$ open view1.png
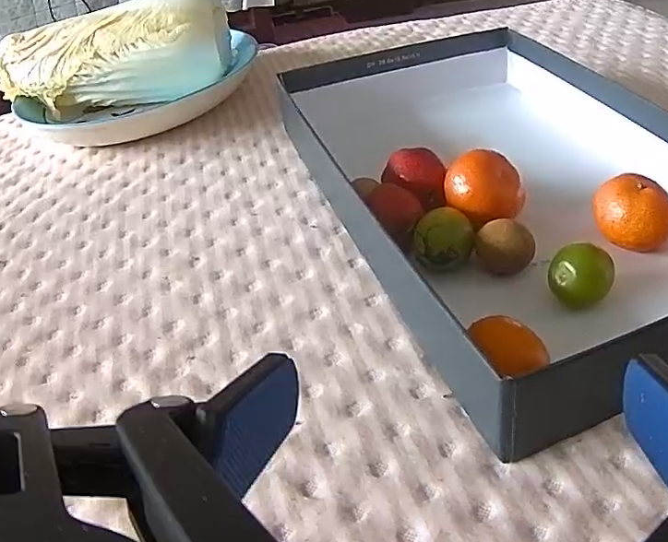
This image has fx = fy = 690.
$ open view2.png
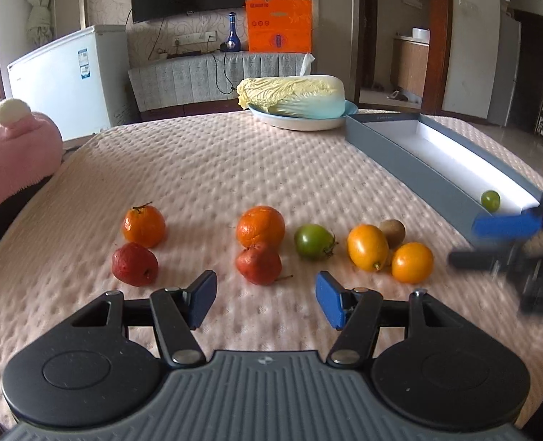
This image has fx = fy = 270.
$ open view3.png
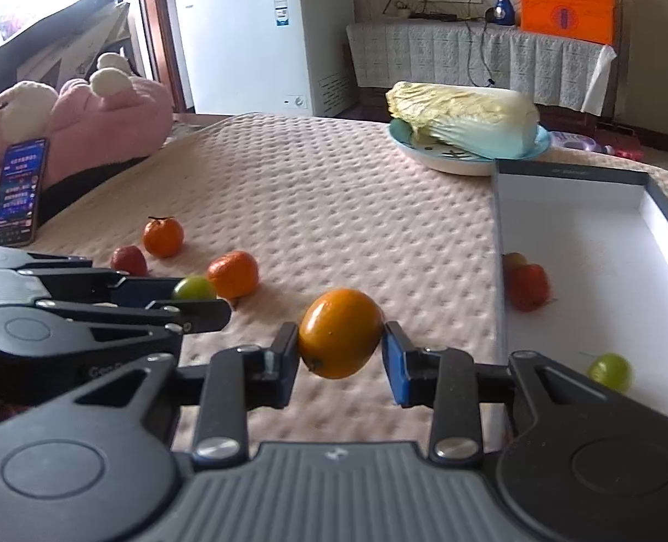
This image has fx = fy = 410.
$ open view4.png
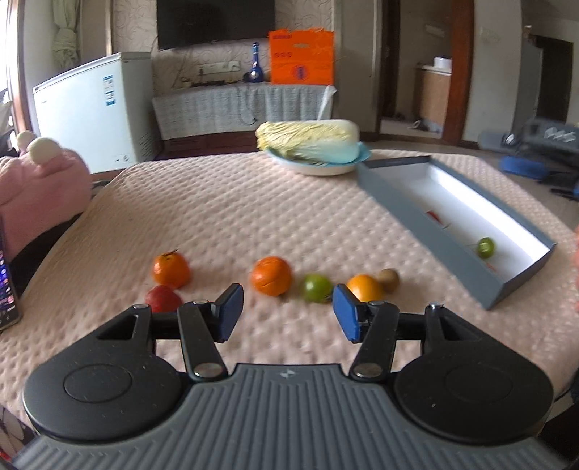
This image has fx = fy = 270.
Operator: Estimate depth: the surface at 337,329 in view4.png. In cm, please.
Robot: 22.0 centimeters
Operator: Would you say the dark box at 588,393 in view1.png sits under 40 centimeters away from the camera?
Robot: yes
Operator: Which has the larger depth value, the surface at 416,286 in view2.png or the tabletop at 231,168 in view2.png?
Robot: the tabletop at 231,168 in view2.png
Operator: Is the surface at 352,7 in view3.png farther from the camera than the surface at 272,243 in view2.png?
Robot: yes
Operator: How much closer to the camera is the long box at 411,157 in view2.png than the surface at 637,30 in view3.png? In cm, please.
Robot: 99.9 centimeters
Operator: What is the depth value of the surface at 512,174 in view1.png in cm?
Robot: 31.8 centimeters
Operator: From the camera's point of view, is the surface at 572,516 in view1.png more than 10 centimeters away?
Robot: yes
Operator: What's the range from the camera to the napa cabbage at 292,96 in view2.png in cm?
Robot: 43.2 centimeters
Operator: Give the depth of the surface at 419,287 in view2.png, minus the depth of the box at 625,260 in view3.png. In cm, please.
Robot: -9.7 centimeters
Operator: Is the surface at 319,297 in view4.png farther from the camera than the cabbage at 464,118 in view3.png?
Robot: no
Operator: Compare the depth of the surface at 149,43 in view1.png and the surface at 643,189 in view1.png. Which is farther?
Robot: the surface at 149,43 in view1.png
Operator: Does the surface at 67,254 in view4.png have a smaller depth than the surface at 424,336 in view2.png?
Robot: no
